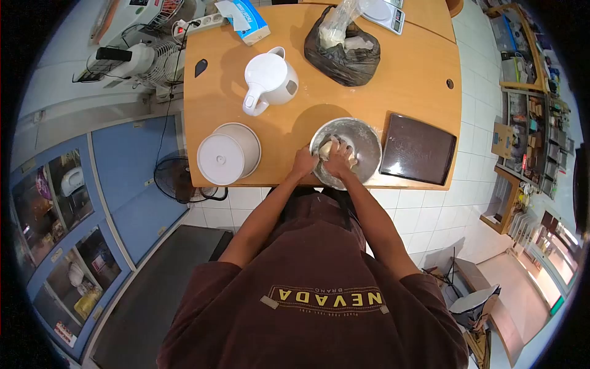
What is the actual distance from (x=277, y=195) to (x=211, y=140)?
0.285 meters

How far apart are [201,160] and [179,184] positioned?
0.838m

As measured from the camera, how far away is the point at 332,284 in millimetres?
255

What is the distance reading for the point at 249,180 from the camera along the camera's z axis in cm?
68.8

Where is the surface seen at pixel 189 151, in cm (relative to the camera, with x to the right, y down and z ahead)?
(-43.1, -16.0, 65.0)

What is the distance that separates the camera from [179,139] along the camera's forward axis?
4.177 ft

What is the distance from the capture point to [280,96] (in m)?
0.531

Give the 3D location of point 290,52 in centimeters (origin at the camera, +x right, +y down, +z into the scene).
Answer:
(-3.0, -47.7, 52.3)

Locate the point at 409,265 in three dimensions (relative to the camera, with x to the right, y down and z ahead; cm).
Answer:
(20.7, 13.9, 29.0)

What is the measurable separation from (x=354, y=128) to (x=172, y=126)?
1.412 metres

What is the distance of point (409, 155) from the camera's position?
2.167 ft

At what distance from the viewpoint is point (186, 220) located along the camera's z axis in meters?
1.482

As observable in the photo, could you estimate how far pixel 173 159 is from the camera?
107.9cm

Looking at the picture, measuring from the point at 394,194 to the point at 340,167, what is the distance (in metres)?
1.151

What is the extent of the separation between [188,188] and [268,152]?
2.989 feet

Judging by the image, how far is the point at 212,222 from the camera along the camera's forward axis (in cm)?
170.3

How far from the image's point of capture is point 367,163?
0.642 meters

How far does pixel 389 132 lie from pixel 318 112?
0.897 ft
